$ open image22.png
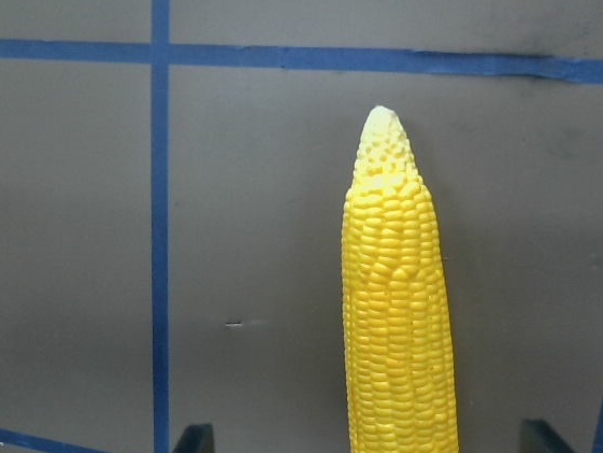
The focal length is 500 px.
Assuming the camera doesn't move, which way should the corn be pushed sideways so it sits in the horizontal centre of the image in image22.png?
left
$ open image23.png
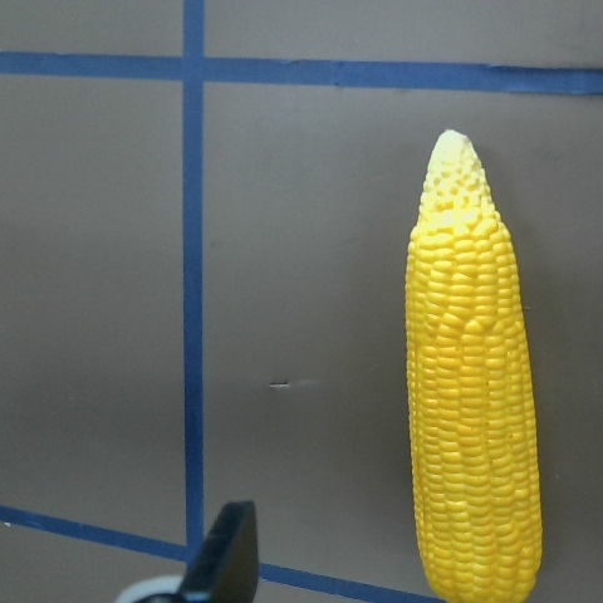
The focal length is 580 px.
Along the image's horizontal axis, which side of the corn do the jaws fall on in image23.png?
left
